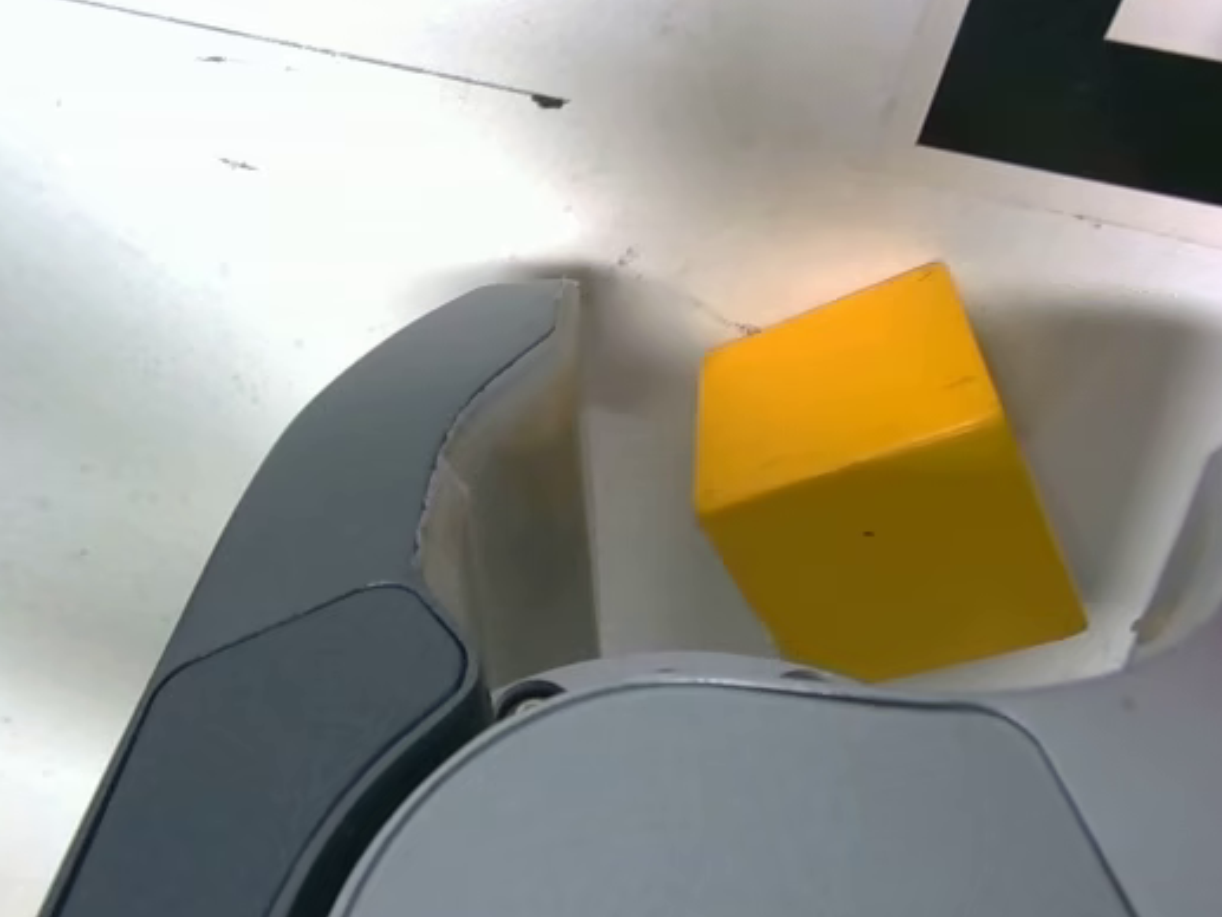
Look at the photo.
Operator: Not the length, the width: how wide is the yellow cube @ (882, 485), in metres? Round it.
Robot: 0.04 m
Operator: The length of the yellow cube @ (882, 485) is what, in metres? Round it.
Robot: 0.05 m
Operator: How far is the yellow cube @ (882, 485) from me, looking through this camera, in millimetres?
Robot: 114 mm
